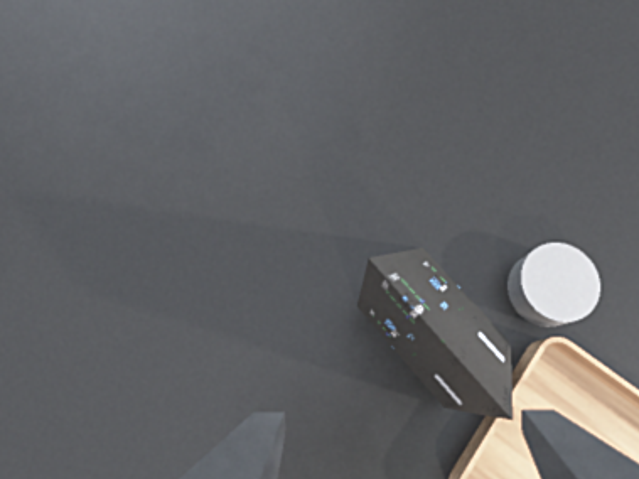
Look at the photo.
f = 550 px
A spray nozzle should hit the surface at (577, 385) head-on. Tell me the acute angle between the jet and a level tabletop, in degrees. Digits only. 90
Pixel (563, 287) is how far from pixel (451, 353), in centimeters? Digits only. 11.3
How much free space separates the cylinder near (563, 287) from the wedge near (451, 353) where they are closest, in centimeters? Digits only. 1.3
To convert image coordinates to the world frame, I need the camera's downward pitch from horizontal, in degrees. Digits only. 75
